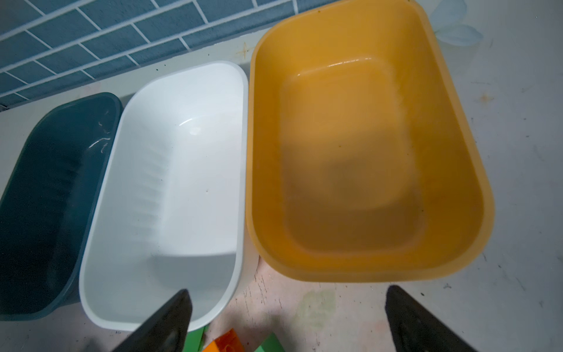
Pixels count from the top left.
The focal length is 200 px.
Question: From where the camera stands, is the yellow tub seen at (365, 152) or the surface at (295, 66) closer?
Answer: Of the yellow tub seen at (365, 152) and the surface at (295, 66), the camera is closer to the yellow tub seen at (365, 152).

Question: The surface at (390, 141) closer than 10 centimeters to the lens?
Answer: no

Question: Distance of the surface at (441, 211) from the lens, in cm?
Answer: Looking through the camera, the surface at (441, 211) is about 16.3 centimeters away.

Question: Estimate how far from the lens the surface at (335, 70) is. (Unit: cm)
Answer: From where the picture was taken, the surface at (335, 70) is about 25.1 centimeters away.

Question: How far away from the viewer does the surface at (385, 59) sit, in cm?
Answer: From where the picture was taken, the surface at (385, 59) is about 23.2 centimeters away.

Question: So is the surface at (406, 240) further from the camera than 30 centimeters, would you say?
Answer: no

